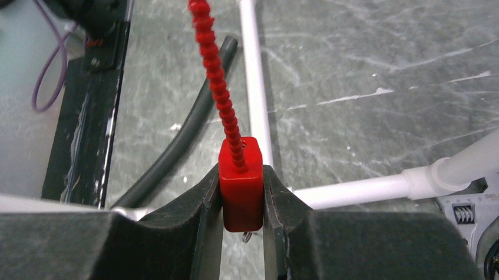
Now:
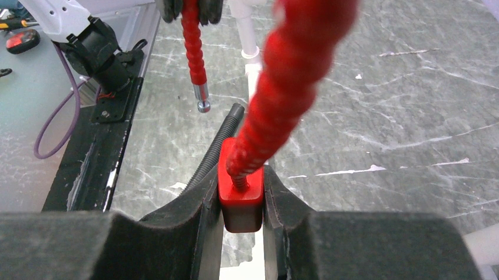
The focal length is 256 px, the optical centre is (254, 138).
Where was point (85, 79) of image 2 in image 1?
[70, 30]
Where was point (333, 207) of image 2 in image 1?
[336, 135]
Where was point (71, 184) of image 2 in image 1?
[72, 135]
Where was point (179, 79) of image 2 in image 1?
[167, 18]
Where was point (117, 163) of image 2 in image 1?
[113, 111]
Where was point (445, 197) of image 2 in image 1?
[459, 115]
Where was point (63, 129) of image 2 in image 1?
[57, 83]
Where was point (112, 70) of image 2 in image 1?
[94, 13]
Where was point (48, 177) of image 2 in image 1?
[49, 131]
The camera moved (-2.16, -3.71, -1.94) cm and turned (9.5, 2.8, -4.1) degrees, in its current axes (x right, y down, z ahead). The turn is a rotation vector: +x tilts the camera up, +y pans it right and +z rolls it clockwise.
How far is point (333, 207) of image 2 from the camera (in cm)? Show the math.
In image 1: (336, 135)
Lens distortion: small
Corrected for the turn = (336, 135) rotated by (-9.5, -2.8, 4.1) degrees = (322, 183)
Shift in y = 183 - 207 = -24 px
Pixels from centre = 183 - 138 = 45 px
Depth = (focal length * move down - pixels from centre * move ahead) / shift = (256 * (-3.71) - 45 * (-1.94)) / (-24) = (-949.76 - (-87.3)) / (-24) = -862.46 / (-24) = 35.9 cm
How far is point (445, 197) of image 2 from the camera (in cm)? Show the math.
In image 1: (459, 115)
Lens distortion: small
Corrected for the turn = (459, 115) rotated by (-9.5, -2.8, 4.1) degrees = (439, 171)
Shift in y = 171 - 197 = -26 px
Pixels from centre = 171 - 138 = 33 px
Depth = (focal length * move down - pixels from centre * move ahead) / shift = (256 * (-3.71) - 33 * (-1.94)) / (-26) = (-949.76 - (-64.02)) / (-26) = -885.74 / (-26) = 34.1 cm
